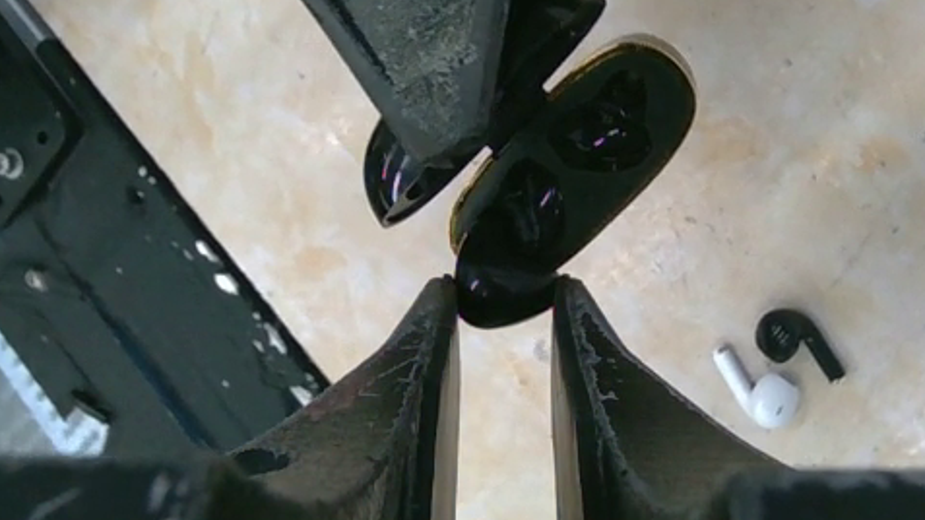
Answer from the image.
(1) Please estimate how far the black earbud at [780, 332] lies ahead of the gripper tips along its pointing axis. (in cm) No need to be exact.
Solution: Close to 6 cm.
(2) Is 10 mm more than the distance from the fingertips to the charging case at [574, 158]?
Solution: No
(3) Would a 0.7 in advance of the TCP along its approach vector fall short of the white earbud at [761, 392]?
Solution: Yes
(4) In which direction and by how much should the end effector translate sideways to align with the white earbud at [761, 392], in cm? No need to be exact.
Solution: Looks like 8 cm to the right.
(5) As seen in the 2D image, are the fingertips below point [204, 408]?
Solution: No.
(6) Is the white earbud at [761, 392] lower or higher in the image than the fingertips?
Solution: The white earbud at [761, 392] is lower in the image.
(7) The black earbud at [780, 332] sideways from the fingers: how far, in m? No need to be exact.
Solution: Should be 0.08 m to the right.
